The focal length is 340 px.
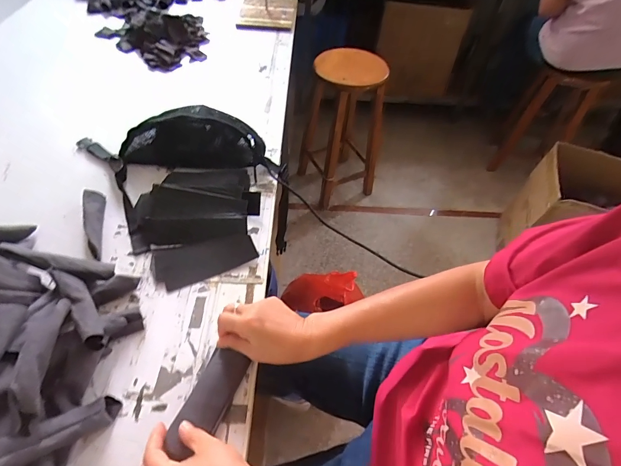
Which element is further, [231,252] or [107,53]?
[107,53]

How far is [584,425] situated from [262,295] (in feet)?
1.344

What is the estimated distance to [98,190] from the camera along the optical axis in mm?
646

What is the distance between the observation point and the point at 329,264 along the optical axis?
4.868 ft

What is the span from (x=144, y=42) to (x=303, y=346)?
3.138 feet

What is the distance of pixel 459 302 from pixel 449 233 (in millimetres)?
1406

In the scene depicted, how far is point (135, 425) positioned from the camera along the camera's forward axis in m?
0.416

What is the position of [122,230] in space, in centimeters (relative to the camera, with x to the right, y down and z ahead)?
(-32.6, -0.5, 59.6)

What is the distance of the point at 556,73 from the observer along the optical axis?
139.1cm

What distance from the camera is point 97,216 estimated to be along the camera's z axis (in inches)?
23.42

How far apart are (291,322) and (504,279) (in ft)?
0.825

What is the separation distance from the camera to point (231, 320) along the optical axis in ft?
1.428

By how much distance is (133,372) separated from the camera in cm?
45.5

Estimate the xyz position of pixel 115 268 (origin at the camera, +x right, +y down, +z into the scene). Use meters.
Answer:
(-0.310, 0.057, 0.545)

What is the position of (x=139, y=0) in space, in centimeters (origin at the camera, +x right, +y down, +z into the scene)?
(-56.6, -77.0, 114.0)

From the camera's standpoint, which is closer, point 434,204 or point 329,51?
point 329,51

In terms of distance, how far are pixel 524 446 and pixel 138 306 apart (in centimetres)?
49.2

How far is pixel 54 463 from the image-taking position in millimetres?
382

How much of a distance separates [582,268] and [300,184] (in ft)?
5.702

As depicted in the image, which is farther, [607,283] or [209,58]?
[209,58]

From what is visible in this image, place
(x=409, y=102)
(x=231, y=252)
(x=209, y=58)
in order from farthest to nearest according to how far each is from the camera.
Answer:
(x=409, y=102), (x=209, y=58), (x=231, y=252)

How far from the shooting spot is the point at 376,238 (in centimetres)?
171.6

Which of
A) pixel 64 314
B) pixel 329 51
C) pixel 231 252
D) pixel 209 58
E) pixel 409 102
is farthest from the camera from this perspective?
pixel 409 102
